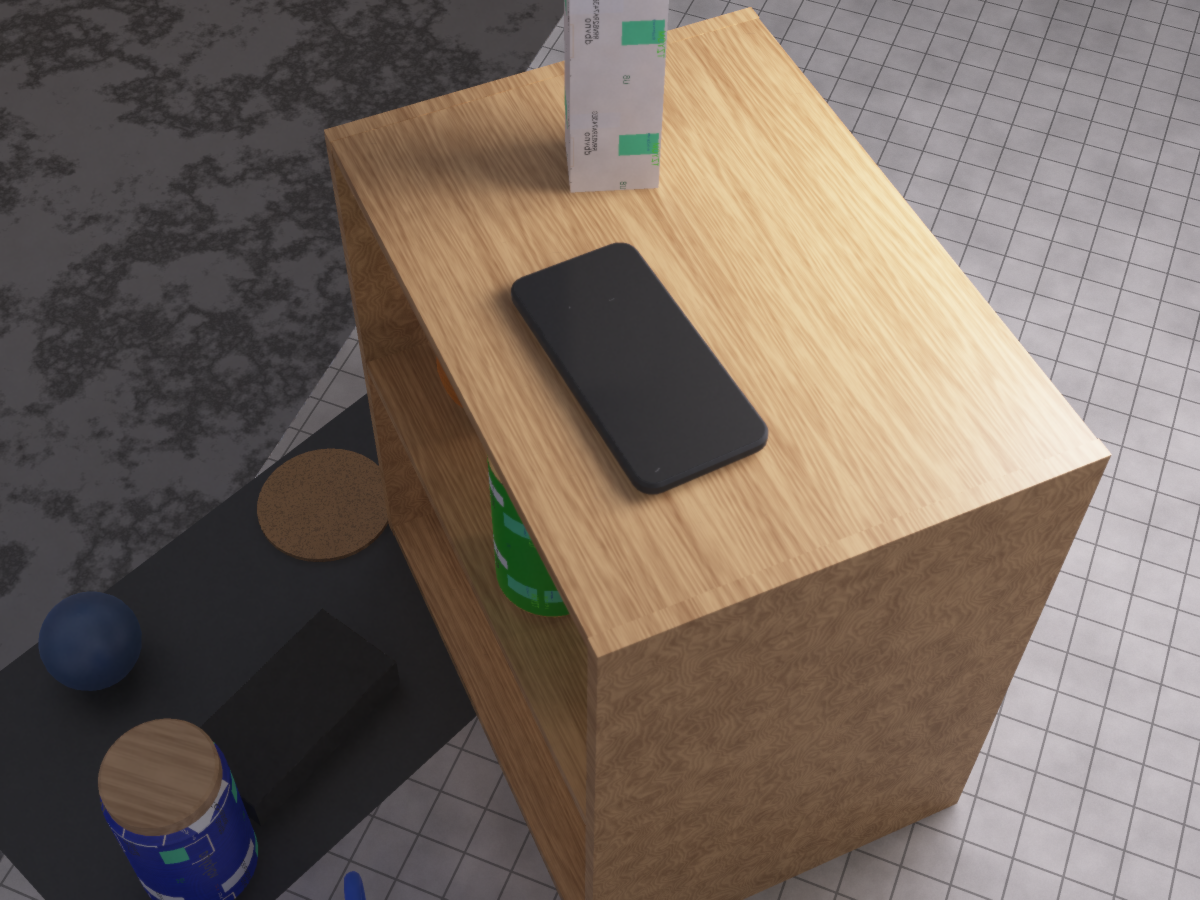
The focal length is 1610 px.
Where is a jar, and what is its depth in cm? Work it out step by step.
Pixel: (177, 812)
Opposite edges: (117, 838), (238, 791)
Apparent span = sqrt((238 - 117)**2 + (838 - 791)**2) = 130 px
True span ~ 7.2 cm
Depth = focal length * true span / apparent span = 1610 * 7.2 / 130 = 89.2 cm
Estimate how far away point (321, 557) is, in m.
1.165
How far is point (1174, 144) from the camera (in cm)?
144.6
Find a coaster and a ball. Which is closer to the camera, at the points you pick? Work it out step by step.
Coaster: pixel (323, 505), depth ~ 119.3 cm
Ball: pixel (90, 641), depth ~ 105.6 cm
Depths: 105.6 < 119.3
Answer: ball
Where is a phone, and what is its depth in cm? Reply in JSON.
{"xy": [638, 368], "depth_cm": 77.2}
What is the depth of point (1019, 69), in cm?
150.6
